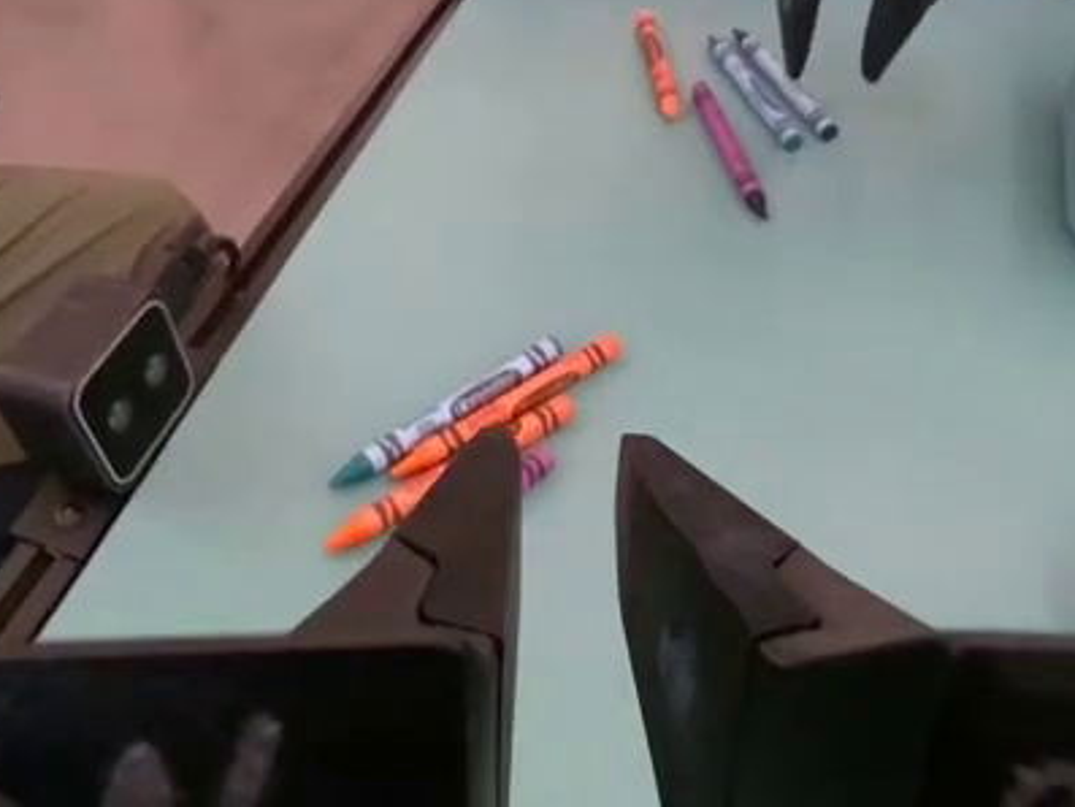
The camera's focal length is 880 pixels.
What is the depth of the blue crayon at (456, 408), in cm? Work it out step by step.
True size ≈ 9.0 cm
Edge pixels: (331, 485), (560, 345)
Size in pixels = √((560 − 331)² + (485 − 345)²) = 268 px
Distance from the camera = focal length × true size / size in pixels = 880 × 9.0 / 268 = 29.6 cm
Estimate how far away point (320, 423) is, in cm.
28.0
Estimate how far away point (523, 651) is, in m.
0.238
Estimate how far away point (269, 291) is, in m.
0.316
